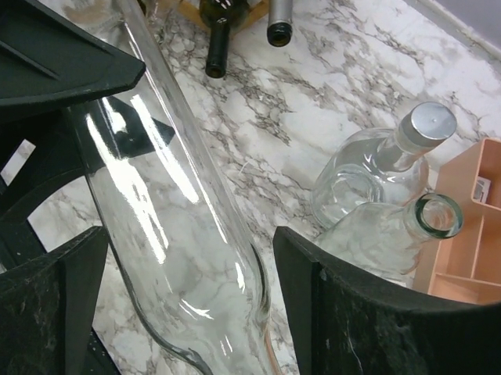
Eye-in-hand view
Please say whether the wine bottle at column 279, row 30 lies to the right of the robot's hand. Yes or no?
yes

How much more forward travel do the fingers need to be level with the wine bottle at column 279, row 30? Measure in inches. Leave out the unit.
11.7

